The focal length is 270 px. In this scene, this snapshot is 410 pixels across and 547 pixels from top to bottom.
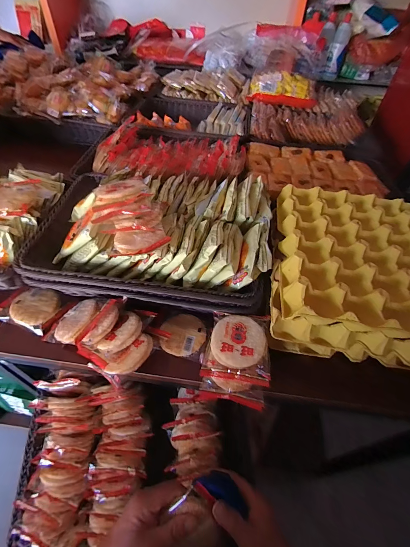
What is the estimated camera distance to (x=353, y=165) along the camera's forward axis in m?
0.731

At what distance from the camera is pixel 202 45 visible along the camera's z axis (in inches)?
47.83

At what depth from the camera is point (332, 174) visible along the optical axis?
696mm

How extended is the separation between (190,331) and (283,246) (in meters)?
0.205

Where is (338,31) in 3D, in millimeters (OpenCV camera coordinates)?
(605, -1098, 1216)

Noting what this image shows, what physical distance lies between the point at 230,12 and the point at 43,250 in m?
1.713

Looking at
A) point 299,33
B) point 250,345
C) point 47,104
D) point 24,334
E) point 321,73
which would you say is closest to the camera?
point 250,345

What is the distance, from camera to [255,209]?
0.470 m

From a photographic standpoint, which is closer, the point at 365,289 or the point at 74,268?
the point at 365,289

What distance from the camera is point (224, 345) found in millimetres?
368

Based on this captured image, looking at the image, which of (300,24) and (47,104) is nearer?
(47,104)

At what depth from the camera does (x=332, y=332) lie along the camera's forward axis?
37.2 cm

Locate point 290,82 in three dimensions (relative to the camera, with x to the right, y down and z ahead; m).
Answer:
(0.328, -0.729, 1.023)

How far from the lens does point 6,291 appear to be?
1.609 ft

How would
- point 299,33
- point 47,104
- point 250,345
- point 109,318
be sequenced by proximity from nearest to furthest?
point 250,345 → point 109,318 → point 47,104 → point 299,33

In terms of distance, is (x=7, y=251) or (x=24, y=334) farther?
(x=24, y=334)

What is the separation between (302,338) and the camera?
0.373 metres

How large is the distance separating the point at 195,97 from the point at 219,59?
352mm

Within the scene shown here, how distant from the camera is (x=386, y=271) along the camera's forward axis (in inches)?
16.30

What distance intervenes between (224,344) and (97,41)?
162.3 centimetres

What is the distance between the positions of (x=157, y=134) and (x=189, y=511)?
843 mm

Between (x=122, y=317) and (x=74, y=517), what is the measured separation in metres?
0.345

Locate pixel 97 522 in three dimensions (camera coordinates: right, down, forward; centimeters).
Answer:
(-17.1, 39.8, 42.9)
